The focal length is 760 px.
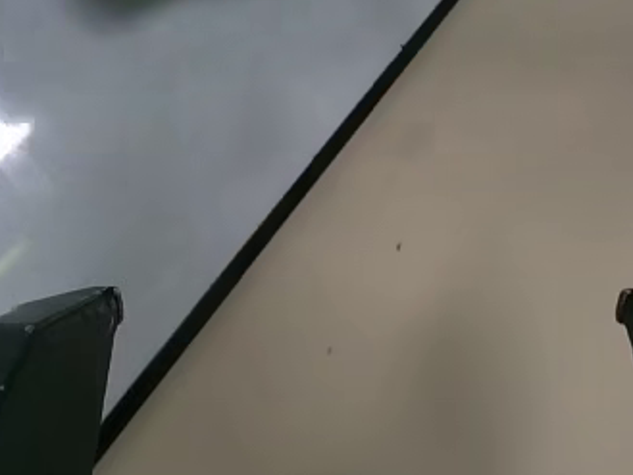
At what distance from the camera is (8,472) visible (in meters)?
0.066

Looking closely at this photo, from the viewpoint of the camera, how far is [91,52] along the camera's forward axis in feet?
0.531

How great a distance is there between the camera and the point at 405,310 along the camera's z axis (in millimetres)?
175

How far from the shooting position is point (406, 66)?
0.717ft

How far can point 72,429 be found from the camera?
0.270 ft

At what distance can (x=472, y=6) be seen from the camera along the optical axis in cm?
23.4

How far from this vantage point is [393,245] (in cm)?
18.6

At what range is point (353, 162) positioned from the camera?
0.200 metres

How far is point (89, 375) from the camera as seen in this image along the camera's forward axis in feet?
0.297

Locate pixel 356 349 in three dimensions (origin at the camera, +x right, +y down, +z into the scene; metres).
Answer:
(0.009, 0.025, 0.169)

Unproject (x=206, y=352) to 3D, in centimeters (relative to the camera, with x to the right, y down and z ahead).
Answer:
(-2.4, 2.6, 16.8)

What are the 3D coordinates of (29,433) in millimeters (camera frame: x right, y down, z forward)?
(-27, 18, 70)
